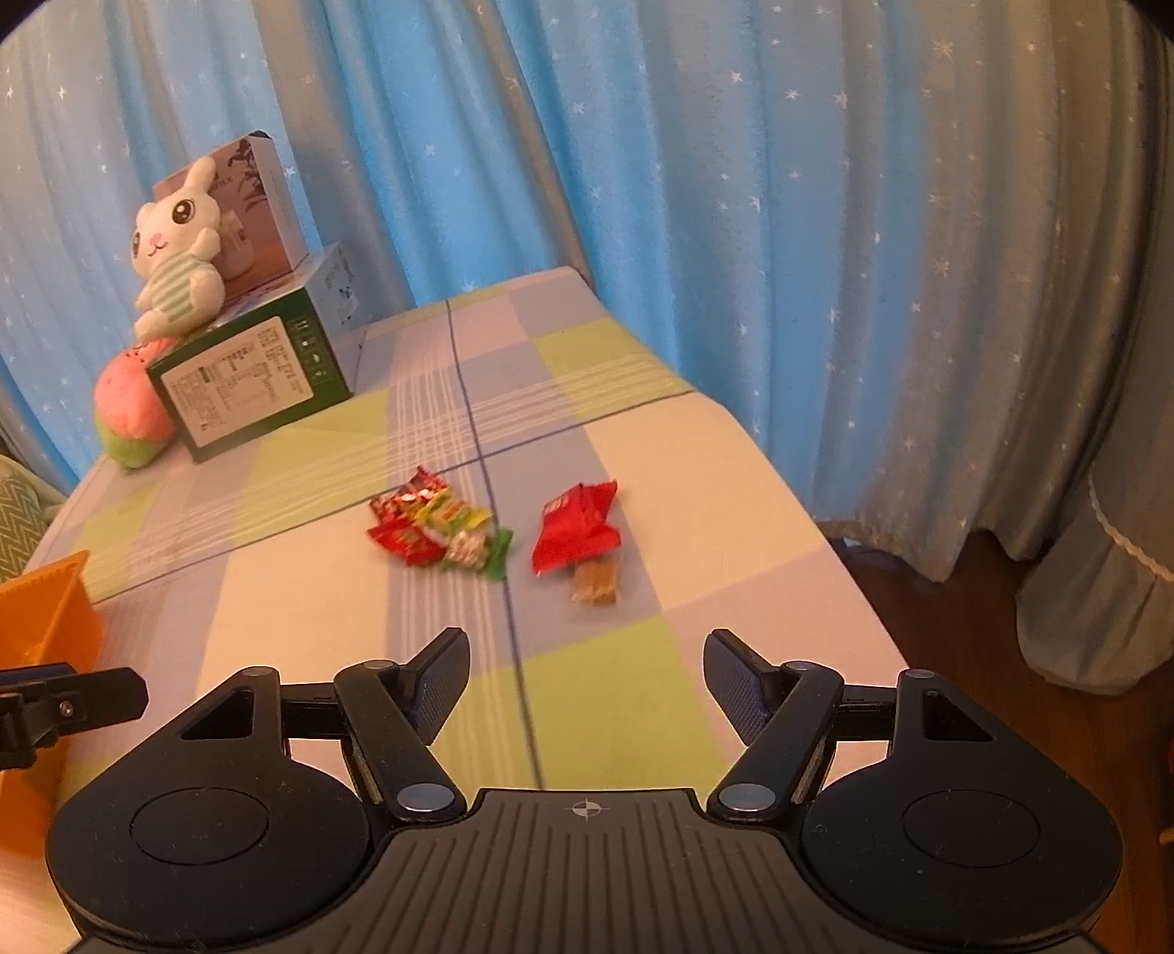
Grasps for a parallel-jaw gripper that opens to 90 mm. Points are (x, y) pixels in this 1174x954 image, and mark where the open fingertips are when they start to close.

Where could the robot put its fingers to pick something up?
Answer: [[531, 534], [641, 545]]

